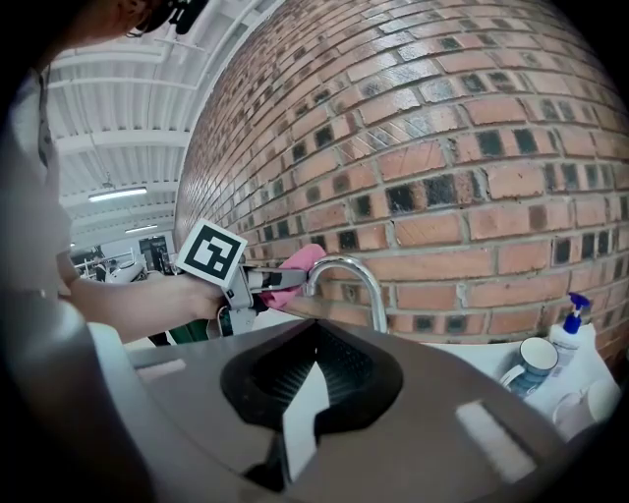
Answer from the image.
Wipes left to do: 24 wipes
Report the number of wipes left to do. 24 wipes
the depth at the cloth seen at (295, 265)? 260 mm
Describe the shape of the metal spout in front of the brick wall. It is a thin tube that curves over in an arch, like an upside-down U.
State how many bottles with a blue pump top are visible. One bottle
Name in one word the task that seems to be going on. Cleaning
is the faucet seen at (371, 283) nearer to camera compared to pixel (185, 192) yep
